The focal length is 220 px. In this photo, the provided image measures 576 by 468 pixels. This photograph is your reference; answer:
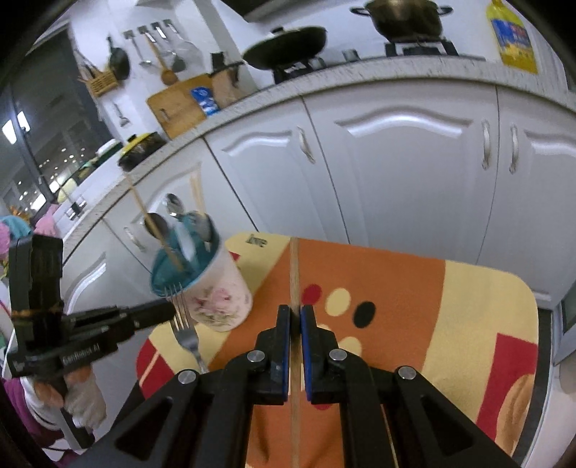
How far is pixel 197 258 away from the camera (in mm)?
298

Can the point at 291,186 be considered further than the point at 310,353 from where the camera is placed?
Yes

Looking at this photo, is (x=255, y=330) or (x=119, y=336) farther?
(x=255, y=330)

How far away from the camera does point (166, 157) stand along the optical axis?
603 millimetres

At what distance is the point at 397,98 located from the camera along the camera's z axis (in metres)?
0.325

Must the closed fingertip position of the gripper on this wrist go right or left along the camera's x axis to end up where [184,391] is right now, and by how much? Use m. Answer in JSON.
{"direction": "left", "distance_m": 0.036}

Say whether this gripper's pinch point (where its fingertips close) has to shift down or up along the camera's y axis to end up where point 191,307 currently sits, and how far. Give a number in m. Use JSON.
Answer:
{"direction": "down", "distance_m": 0.028}

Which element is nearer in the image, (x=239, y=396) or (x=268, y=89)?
(x=239, y=396)

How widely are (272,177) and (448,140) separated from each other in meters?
0.544

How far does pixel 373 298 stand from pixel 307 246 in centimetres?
15.4

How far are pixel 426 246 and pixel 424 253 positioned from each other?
3.4 centimetres

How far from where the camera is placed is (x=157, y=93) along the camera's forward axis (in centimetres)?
69.3

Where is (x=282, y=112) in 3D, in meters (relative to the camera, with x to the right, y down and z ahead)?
(-0.020, -0.372, 0.492)

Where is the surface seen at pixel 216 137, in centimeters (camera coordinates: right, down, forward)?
(-26.2, -42.1, 67.8)

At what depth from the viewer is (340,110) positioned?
0.417 metres

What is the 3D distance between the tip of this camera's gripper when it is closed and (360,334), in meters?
0.144

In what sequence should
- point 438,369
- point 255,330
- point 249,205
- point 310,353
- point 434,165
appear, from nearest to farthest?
point 310,353, point 438,369, point 255,330, point 434,165, point 249,205

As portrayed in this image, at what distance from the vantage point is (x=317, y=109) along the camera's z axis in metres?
0.443

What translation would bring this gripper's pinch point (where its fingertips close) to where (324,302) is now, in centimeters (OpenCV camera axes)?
(4.5, 2.6, 15.6)

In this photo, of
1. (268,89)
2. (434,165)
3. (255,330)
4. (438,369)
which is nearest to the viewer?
(438,369)

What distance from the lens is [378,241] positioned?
675mm

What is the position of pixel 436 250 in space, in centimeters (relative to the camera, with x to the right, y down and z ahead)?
(43.4, -1.6, 55.6)

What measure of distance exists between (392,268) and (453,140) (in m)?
0.325

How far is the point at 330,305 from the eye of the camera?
27.8 cm

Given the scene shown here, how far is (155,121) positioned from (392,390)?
1273mm

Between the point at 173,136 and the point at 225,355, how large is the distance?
39.36 inches

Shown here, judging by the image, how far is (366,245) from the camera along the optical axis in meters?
0.723
